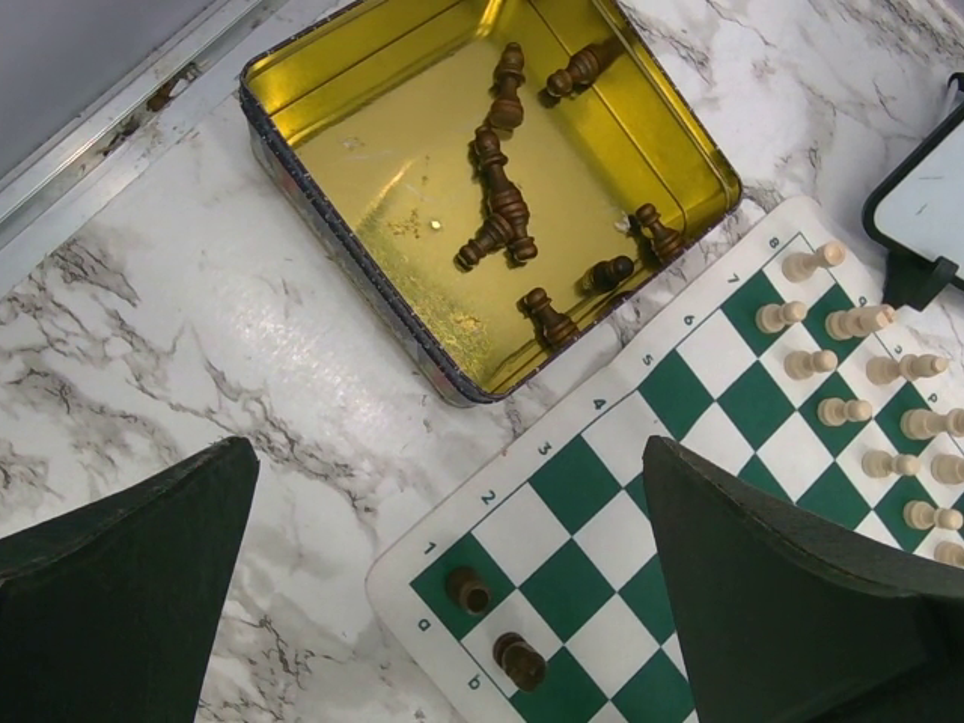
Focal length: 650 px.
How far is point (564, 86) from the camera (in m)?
0.334
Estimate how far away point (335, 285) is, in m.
0.312
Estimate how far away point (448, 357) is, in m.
0.265
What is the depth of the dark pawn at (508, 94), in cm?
34.0
